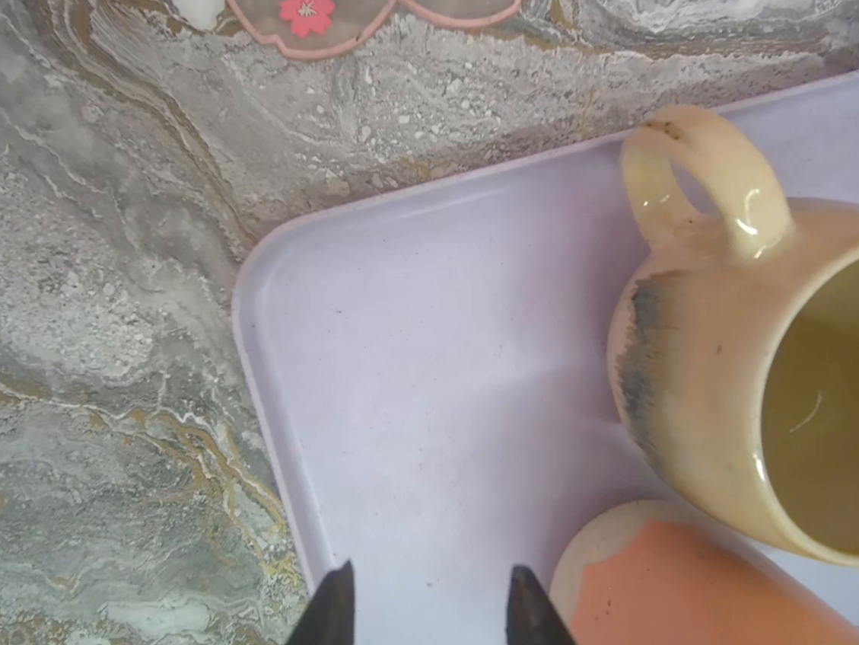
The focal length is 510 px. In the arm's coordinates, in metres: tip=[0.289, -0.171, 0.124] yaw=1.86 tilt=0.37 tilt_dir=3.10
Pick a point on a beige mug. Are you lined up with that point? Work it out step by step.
Beige mug: pixel (829, 362)
Spot straight below the gripper: (389, 403)
Error right in the image ≈ 0.152 m
Error up in the image ≈ 0.020 m
Image right, in the arm's axes = (cos(yaw), sin(yaw)) = (cos(1.86), sin(1.86)) = (-0.285, 0.958)
Image up, in the arm's axes = (-sin(yaw), cos(yaw)) = (-0.958, -0.285)
Move = error right × image right + error up × image up = 0.152 × (-0.285, 0.958) + 0.020 × (-0.958, -0.285) = (-0.062, 0.140) m
New position = tip + move = (0.289, -0.171) + (-0.062, 0.140) = (0.227, -0.031) m
Distance to move = √((-0.062)² + 0.140²) = 0.153 m
Lined up (within 0.02 m)? 0.153 ≥ 0.02, so no
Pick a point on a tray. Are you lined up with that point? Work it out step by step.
Tray: pixel (424, 304)
Spot straight below the gripper: (389, 403)
Error right in the image ≈ 0.014 m
Error up in the image ≈ 0.037 m
Image right, in the arm's axes = (cos(yaw), sin(yaw)) = (cos(1.86), sin(1.86)) = (-0.285, 0.958)
Image up, in the arm's axes = (-sin(yaw), cos(yaw)) = (-0.958, -0.285)
Move = error right × image right + error up × image up = 0.014 × (-0.285, 0.958) + 0.037 × (-0.958, -0.285) = (-0.039, 0.003) m
New position = tip + move = (0.289, -0.171) + (-0.039, 0.003) = (0.250, -0.168) m
Distance to move = √((-0.039)² + 0.003²) = 0.039 m
Lined up (within 0.02 m)? 0.039 ≥ 0.02, so no
